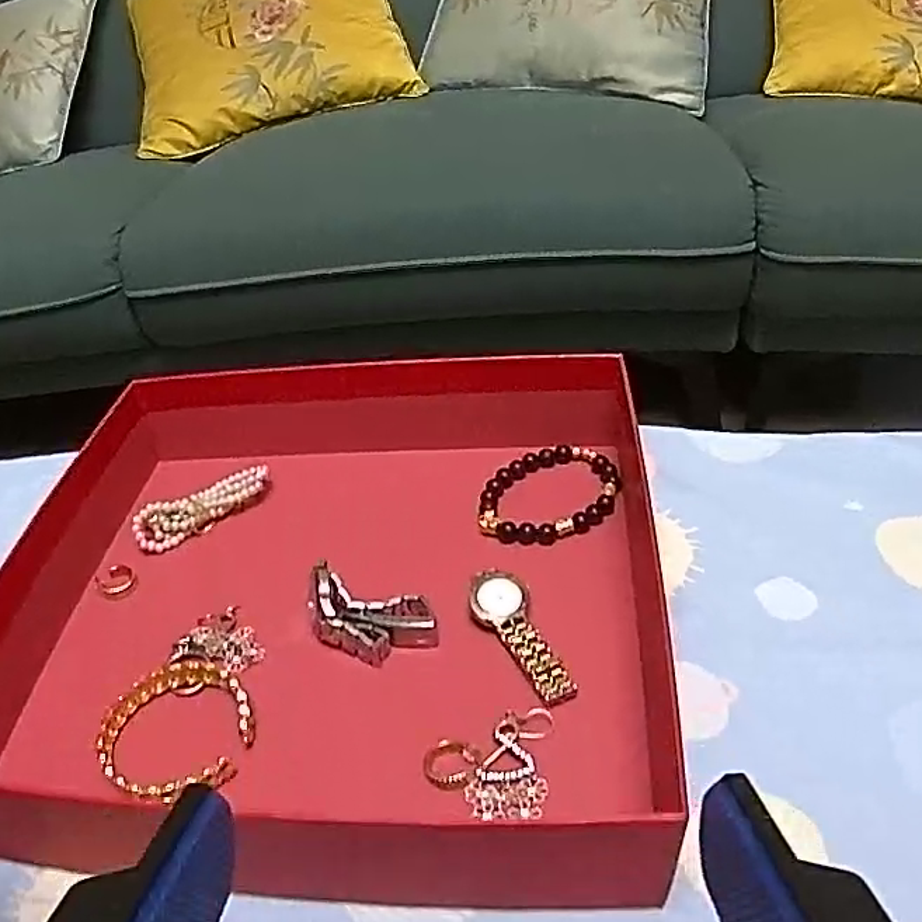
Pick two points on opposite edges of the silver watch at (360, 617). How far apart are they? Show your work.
True size: about 4.8 cm
Opposite edges: (310, 599), (434, 644)
Size in pixels = sqrt((434 - 310)^2 + (644 - 599)^2) = 132 px
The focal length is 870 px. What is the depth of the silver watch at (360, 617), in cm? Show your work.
Depth = focal length * true size / size in pixels = 870 * 4.8 / 132 = 31.6 cm
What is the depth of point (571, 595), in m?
0.331
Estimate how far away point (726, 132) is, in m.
0.931
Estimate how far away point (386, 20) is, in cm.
111.4
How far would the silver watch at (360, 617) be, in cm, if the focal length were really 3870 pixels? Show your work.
Depth = focal length * true size / size in pixels = 3870 * 4.8 / 132 = 140.7 cm
